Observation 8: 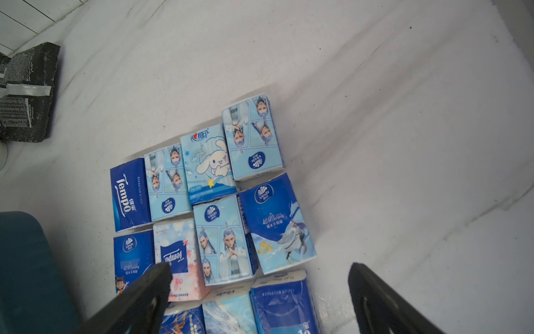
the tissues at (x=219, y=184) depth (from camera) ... 19.1 cm
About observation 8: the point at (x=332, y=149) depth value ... 19.3 cm
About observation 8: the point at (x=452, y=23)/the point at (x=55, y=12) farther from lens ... The point at (x=55, y=12)
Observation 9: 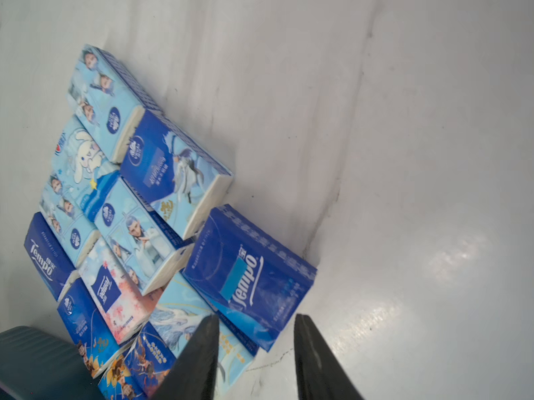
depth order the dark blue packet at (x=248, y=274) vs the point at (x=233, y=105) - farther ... The point at (x=233, y=105)
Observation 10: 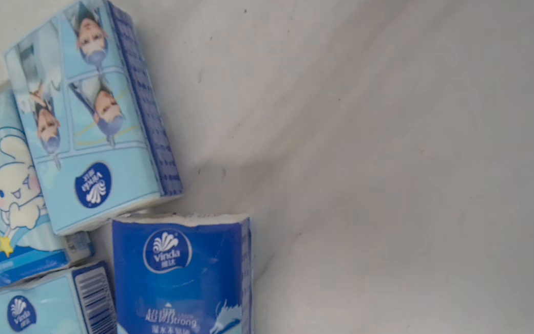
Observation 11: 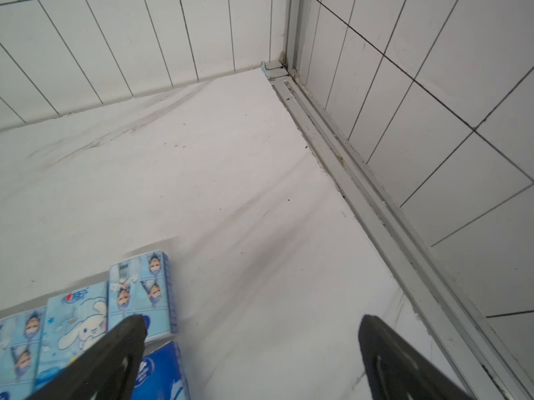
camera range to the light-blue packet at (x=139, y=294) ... 19.6 cm
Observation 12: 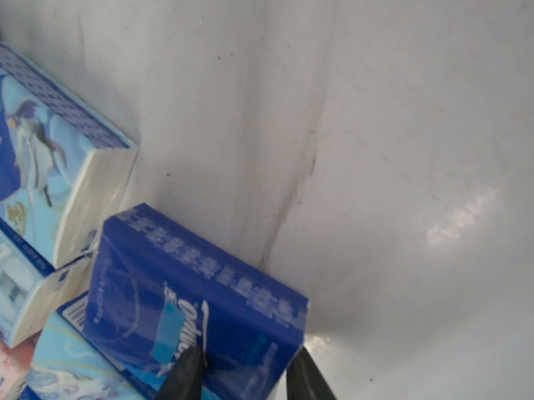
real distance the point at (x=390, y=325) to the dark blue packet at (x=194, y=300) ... 6.7 cm
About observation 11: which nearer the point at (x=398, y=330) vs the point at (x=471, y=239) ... The point at (x=398, y=330)
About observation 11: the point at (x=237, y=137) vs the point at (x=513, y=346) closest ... The point at (x=513, y=346)
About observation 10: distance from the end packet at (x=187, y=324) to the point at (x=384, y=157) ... 8.8 cm
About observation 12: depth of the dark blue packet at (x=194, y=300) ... 8.1 cm
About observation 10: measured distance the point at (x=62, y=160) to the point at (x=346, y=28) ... 11.6 cm
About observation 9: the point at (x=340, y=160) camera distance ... 13.5 cm
